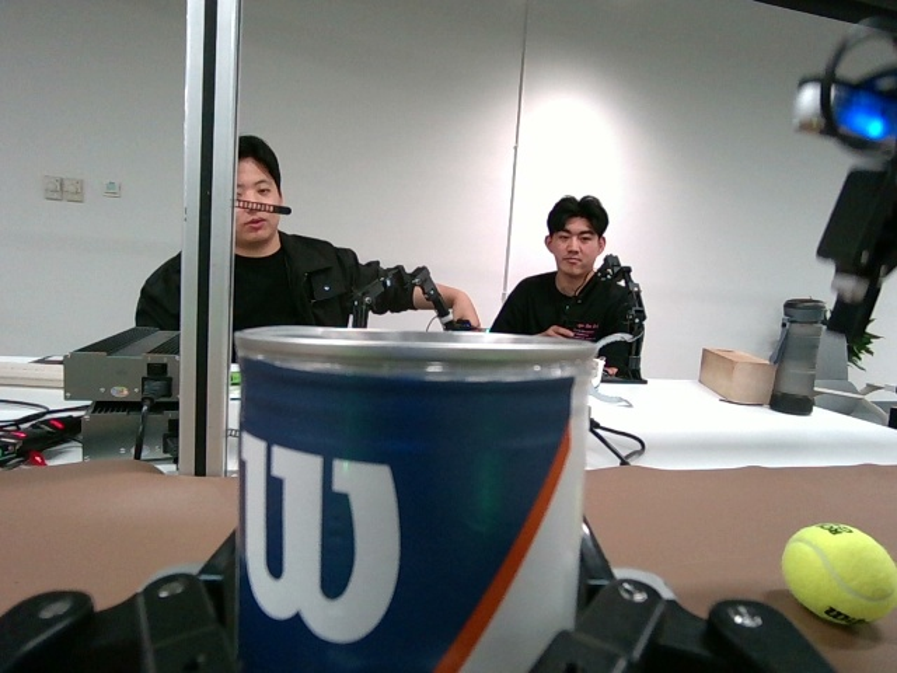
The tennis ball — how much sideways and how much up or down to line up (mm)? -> Right 274 mm, then down 112 mm.
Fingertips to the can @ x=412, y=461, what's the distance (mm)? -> 91 mm.
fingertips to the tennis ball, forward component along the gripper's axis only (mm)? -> 196 mm.
